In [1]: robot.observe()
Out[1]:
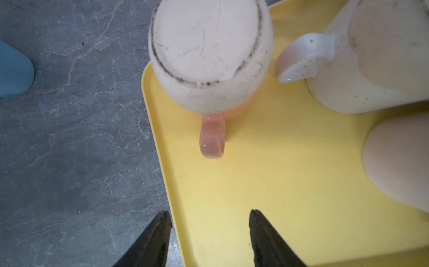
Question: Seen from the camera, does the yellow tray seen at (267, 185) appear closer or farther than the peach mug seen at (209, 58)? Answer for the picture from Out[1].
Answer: farther

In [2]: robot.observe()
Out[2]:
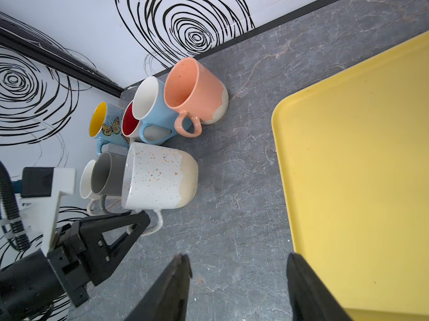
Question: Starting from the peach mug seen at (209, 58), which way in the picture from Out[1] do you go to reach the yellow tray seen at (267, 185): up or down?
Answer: down

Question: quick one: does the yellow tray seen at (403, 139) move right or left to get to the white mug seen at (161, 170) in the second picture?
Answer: left

